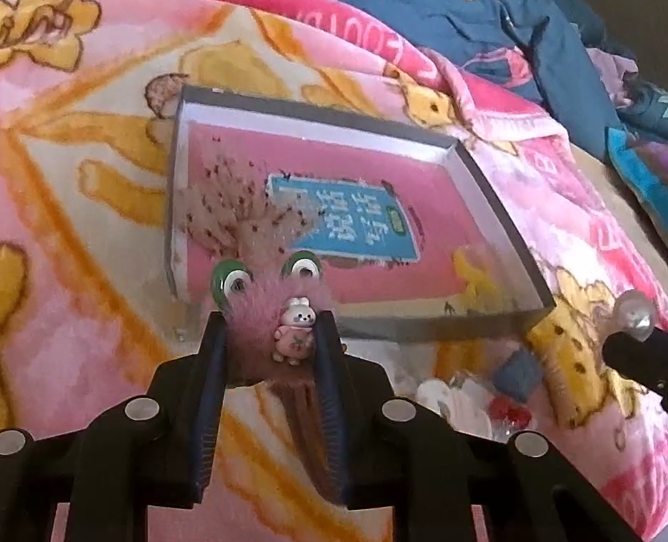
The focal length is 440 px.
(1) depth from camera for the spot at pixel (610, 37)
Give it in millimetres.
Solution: I'd estimate 1155 millimetres.
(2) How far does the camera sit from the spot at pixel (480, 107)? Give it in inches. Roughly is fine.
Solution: That's 23 inches.
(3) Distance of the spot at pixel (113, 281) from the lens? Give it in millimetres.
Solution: About 249 millimetres from the camera.
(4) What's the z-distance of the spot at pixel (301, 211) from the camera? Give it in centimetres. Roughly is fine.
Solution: Somewhere near 32 centimetres.
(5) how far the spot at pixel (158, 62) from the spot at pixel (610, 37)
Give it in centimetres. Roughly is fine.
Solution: It's about 151 centimetres.
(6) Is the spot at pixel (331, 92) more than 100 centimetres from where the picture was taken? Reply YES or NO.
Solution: NO
